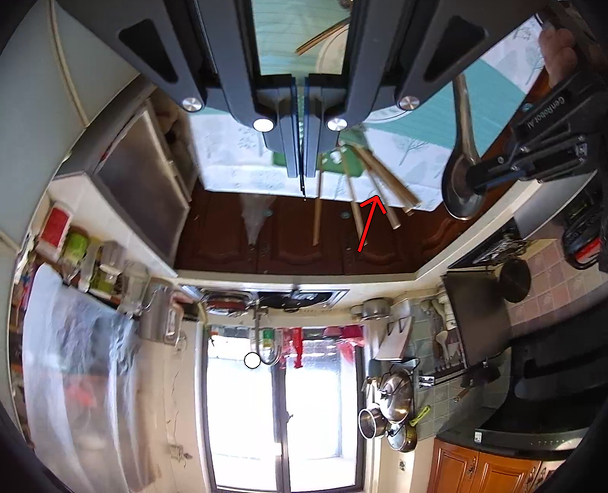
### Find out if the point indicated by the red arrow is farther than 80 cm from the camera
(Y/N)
N

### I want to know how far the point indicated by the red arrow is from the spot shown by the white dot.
Roughly 161.9 cm

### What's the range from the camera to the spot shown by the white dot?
Roughly 161.8 cm

